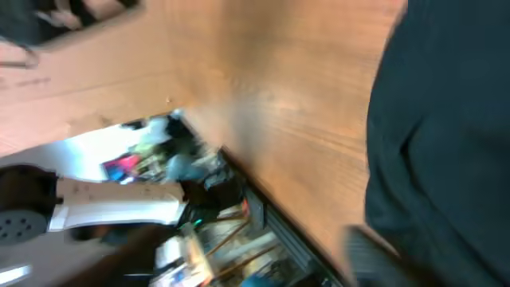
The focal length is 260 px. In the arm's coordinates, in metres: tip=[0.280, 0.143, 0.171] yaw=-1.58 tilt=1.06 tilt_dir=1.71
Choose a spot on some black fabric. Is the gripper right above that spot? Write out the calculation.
Black fabric: pixel (438, 126)
Where the gripper would land: (479, 130)
Error right in the picture ≈ -0.021 m
Error up in the picture ≈ -0.006 m
Picture right, in the arm's axes = (cos(yaw), sin(yaw)) = (cos(-1.58), sin(-1.58)) = (-0.009, -1.000)
Picture up, in the arm's axes = (-sin(yaw), cos(yaw)) = (1.000, -0.009)
Move = error right × picture right + error up × picture up = -0.021 × (-0.009, -1.000) + (-0.006) × (1.000, -0.009) = (-0.006, 0.021) m
Goal = tip + move = (0.280, 0.143) + (-0.006, 0.021) = (0.274, 0.164) m
Length of the move = √((-0.006)² + 0.021²) = 0.022 m
Lined up (within 0.02 m)? 0.022 ≥ 0.02, so no
